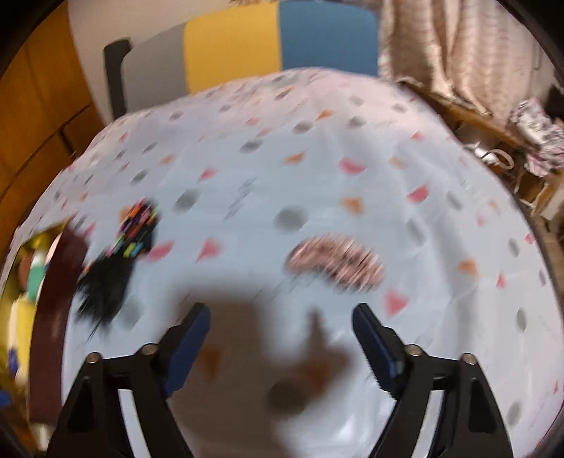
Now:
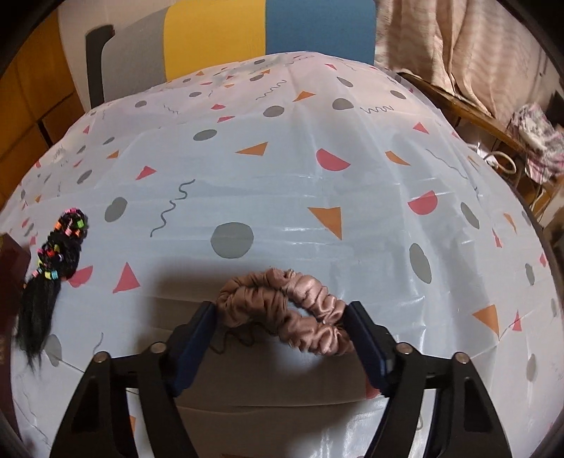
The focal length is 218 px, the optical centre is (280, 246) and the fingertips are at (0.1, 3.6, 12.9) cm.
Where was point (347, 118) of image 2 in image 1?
[361, 132]
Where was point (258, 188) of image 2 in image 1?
[303, 185]
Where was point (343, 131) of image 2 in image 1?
[359, 142]
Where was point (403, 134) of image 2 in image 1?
[404, 142]
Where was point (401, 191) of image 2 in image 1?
[401, 186]
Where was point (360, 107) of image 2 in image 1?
[371, 122]
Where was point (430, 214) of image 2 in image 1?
[424, 201]
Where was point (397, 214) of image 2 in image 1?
[399, 201]
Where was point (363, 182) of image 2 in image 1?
[375, 180]
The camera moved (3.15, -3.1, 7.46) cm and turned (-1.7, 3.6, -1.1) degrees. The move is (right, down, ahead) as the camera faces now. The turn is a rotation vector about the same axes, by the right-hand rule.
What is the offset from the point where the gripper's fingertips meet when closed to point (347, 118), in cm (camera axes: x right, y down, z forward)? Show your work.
Same point in image 1: (361, 132)
Lens distortion: too large to triangulate
Depth by eye ~ 20.8 cm
Right of the camera ~ 7.6 cm
Down from the camera ~ -14.6 cm
From the fingertips = (right, down, depth) - fingertips = (7.6, -14.6, 20.8) - (0.1, 3.6, 12.9) = (7.5, -18.2, 7.9) cm
Between the fingers? no
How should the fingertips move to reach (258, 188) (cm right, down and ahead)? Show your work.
Same point in image 1: (303, 185)
Lens distortion: small
Without the rotation = (303, 185) rotated by (1.7, -3.6, 1.1) degrees = (291, 179)
Shift in x = 291 - 258 = 33 px
Pixels from centre = 291 - 280 = 11 px
Depth = (focal length * move right - pixels from centre * move ahead) / shift = (218 * 3.15 - 11 * 7.46) / 33 = (686.7 - 82.06) / 33 = 604.64 / 33 = 18.3 cm
Right of the camera = (x - centre x) * depth / focal length = (258 - 280) * 18.3 / 218 = -1.8 cm
Down from the camera = (y - centre y) * depth / focal length = (188 - 246) * 18.3 / 218 = -4.9 cm
From the fingertips = (right, down, depth) - fingertips = (-1.8, -4.9, 18.3) - (0.1, 3.6, 12.9) = (-1.9, -8.5, 5.4) cm
Between the fingers? no
